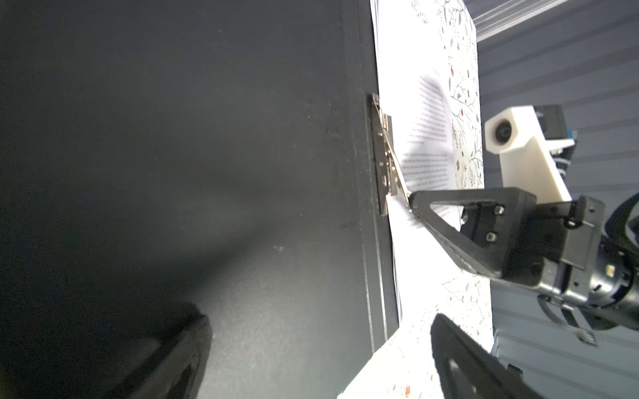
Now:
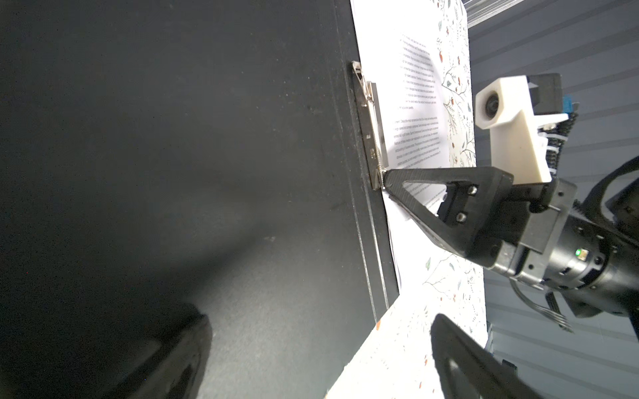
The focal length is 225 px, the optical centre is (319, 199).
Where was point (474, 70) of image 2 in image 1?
[481, 82]
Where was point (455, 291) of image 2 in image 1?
[464, 293]
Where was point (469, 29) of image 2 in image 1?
[478, 43]
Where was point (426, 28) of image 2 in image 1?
[439, 45]
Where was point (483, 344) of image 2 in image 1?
[487, 347]
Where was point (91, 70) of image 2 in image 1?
[205, 95]
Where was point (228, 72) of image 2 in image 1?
[289, 93]
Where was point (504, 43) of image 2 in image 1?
[511, 57]
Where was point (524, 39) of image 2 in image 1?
[530, 54]
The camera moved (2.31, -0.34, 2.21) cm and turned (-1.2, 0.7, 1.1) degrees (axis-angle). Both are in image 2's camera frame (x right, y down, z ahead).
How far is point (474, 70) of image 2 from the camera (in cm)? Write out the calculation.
Match in image 1: (481, 82)
Lens distortion: small, but non-square pixels can throw off triangulation
Estimated depth ≈ 56.9 cm
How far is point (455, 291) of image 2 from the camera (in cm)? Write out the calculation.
Match in image 1: (464, 293)
Lens distortion: small
Without the rotation = (464, 293) rotated by (1.2, -0.7, -1.1) degrees = (461, 284)
Parallax in y = 284 − 291 = -7 px, too small to triangulate
Estimated depth ≈ 36.6 cm
